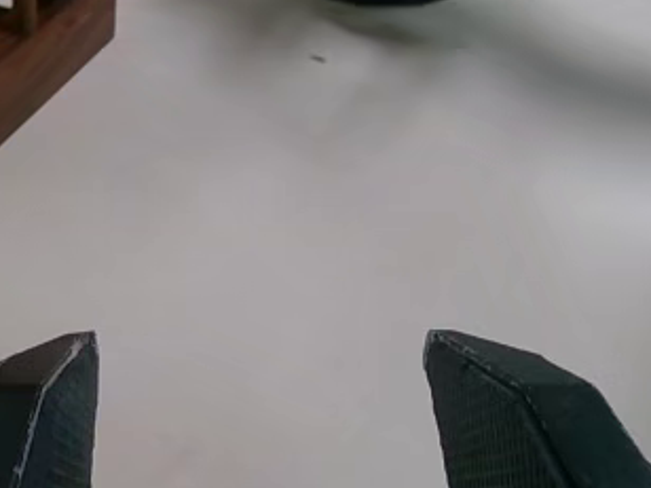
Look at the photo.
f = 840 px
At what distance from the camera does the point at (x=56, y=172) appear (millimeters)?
About 248 mm
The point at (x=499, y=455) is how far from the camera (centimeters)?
About 8.4 cm
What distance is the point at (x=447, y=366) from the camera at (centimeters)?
About 10.2 cm
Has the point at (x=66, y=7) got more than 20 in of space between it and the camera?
No
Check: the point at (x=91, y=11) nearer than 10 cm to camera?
No
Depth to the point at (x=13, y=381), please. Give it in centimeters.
About 7.8 cm
